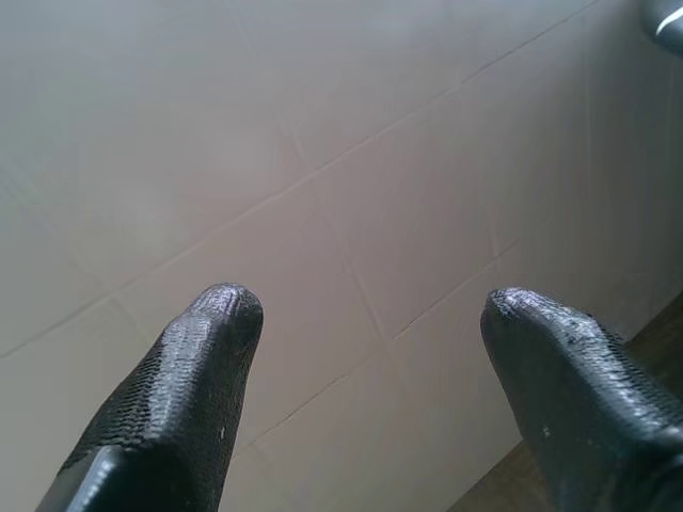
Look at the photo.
Is the spot at (220, 443) more distant from the camera than 20 cm?
=> no
Camera-to-spot at (474, 289) range? Answer in a sentence.
=> The z-distance from the camera to the spot at (474, 289) is 58.7 cm.
How far back from the lens is the spot at (546, 349)? Answer in a sentence.
=> The range from the camera to the spot at (546, 349) is 7.4 cm.
Checking: how far is the spot at (169, 157) from the spot at (474, 289)? Answer in a sentence.
=> The straight-line distance between the spot at (169, 157) and the spot at (474, 289) is 41.8 cm.
distance the spot at (546, 349) and the spot at (320, 20)
Answer in a sentence.
=> The 3D distance between the spot at (546, 349) and the spot at (320, 20) comes to 35.3 cm.
how far away is the spot at (146, 304) from the camera in this shot
Answer in a sentence.
=> Along the camera's viewing axis, the spot at (146, 304) is 36.4 cm out.
I want to know how far the spot at (146, 304) is from the spot at (255, 156). Answer in a sentence.
=> A straight line from the spot at (146, 304) to the spot at (255, 156) would be 15.5 cm long.
Is the camera more than 15 cm away from the spot at (169, 157)?
=> yes
